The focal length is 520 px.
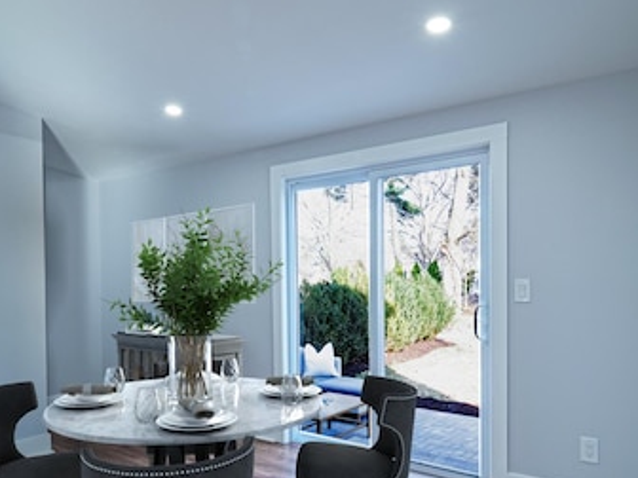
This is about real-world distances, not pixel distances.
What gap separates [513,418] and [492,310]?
0.67 meters

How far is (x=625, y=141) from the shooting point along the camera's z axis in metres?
3.00

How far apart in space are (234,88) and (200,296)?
176cm

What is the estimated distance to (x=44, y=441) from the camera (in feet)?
12.2

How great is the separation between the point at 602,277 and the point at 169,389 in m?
2.42

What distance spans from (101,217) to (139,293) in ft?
3.39

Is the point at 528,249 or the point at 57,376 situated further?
the point at 57,376

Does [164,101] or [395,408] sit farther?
[164,101]

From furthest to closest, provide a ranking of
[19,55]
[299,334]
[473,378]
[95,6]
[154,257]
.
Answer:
[299,334] > [473,378] > [19,55] > [95,6] > [154,257]

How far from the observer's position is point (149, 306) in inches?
192

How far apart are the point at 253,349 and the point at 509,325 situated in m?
2.02

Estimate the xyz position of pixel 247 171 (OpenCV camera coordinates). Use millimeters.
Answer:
(-619, -534, 4401)

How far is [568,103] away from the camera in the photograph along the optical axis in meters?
3.18

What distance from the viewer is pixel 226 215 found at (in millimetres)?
4441

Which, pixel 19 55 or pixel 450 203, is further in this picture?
pixel 450 203

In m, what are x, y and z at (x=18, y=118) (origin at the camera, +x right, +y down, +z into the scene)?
(-2.22, -0.86, 3.77)

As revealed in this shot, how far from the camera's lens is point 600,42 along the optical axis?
2.74m

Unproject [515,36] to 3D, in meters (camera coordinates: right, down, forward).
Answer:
(0.92, -0.93, 2.68)

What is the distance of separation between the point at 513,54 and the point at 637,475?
91.0 inches

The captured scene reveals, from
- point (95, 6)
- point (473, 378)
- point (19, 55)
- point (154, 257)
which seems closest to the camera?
point (154, 257)

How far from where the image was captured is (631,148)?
9.78 ft

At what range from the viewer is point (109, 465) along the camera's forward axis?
1.17 metres

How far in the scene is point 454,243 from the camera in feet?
11.7
